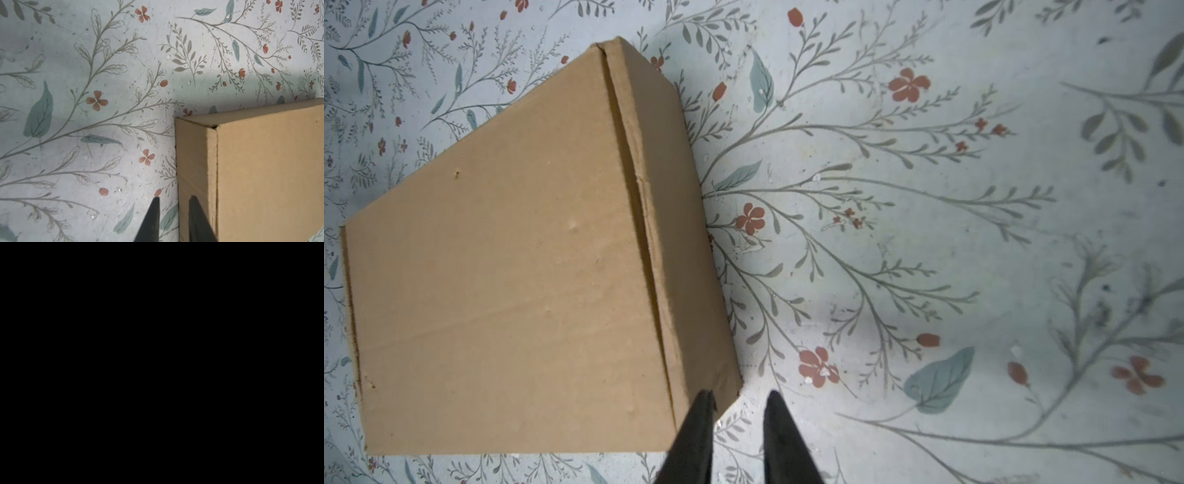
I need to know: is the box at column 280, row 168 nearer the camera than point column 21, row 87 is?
no
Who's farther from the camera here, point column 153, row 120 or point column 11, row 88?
point column 153, row 120
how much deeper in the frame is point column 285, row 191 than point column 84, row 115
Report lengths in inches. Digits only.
1.6
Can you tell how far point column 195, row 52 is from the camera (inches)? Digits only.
6.4
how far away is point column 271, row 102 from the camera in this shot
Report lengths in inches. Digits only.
8.9
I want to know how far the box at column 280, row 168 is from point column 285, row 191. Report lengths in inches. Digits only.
1.1
